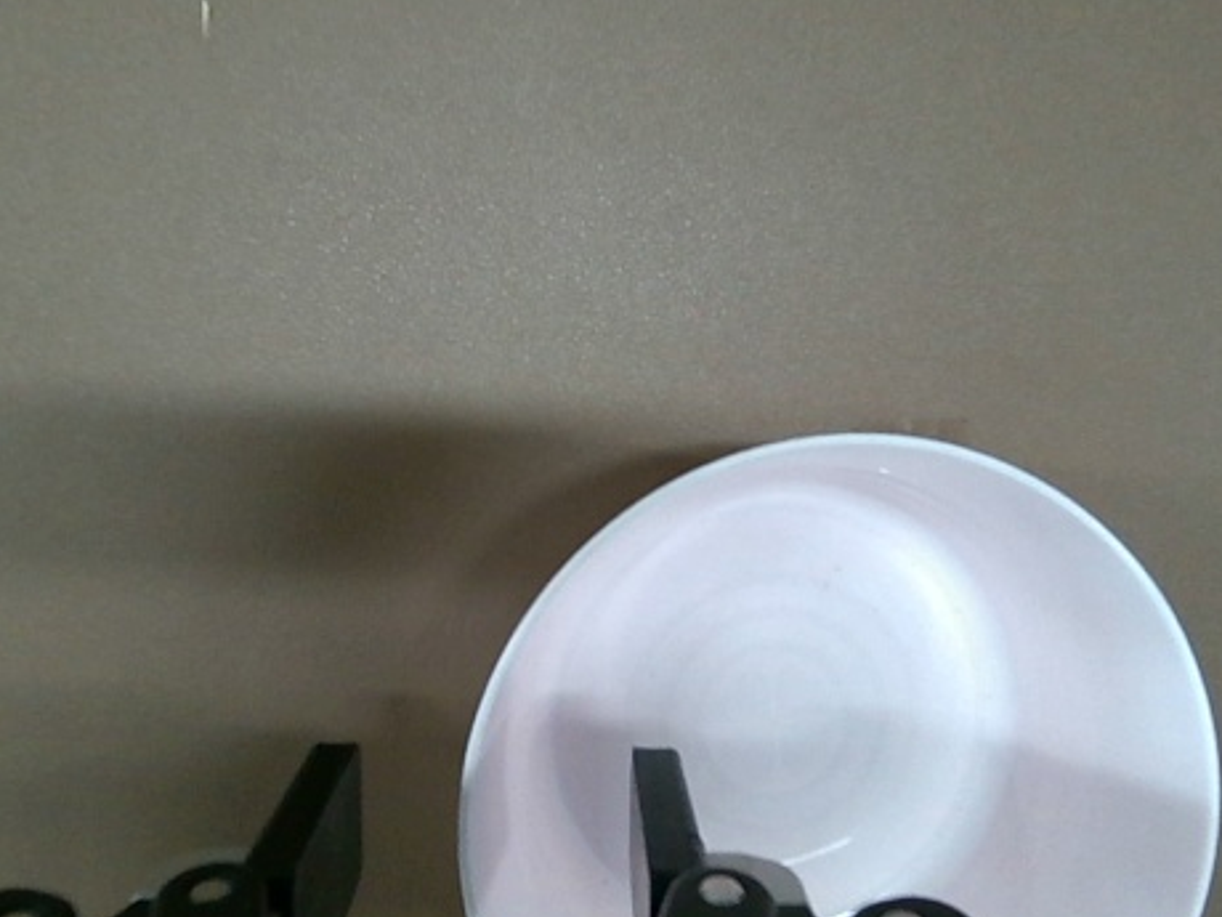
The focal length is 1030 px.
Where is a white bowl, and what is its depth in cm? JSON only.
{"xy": [917, 681], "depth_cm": 20.1}
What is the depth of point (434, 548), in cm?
19.3
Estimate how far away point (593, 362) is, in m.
0.193
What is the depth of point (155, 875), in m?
0.192
